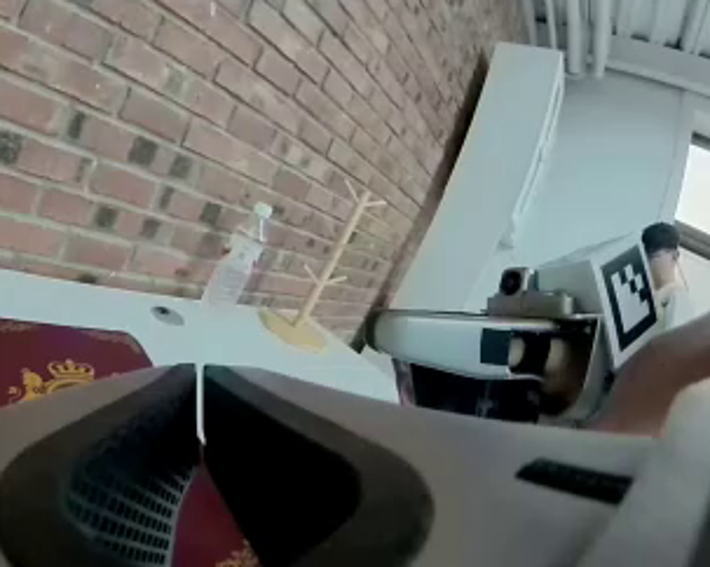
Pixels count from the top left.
Check whether the distance from the camera to the point at column 425, row 223 is below 78 cm. Format: JSON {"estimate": false}
Judge whether the point at column 205, row 207 lies more than 90 cm away from the camera. Format: JSON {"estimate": false}
hey which is further back, the point at column 57, row 120 or the point at column 214, row 165
Format: JSON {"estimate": "point at column 214, row 165"}
Please report the distance between the lens and the point at column 198, row 354. Answer in centimeters. Format: JSON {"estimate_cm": 48.4}
Which is the far one, the point at column 41, row 111 or the point at column 427, row 347? Format: JSON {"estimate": "point at column 41, row 111"}
I need the actual distance from the point at column 425, row 223 to the point at column 427, row 347, not the on-screen one. Answer in centimeters. Format: JSON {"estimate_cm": 139.4}
